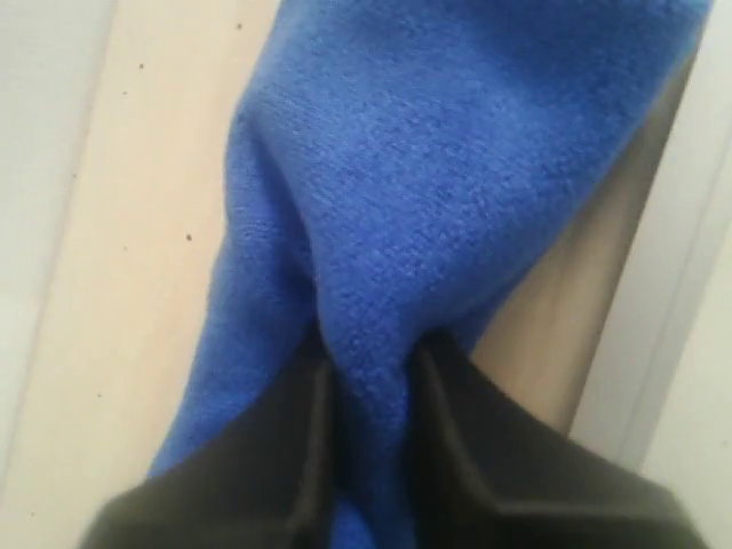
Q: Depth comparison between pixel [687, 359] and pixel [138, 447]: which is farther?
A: pixel [138, 447]
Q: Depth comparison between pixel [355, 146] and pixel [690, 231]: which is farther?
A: pixel [690, 231]
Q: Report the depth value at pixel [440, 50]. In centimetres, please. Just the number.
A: 10.4
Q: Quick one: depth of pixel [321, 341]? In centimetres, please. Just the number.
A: 11.0
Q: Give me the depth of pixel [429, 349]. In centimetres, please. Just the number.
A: 10.4
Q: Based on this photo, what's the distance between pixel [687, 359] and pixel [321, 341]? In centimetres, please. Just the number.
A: 7.9
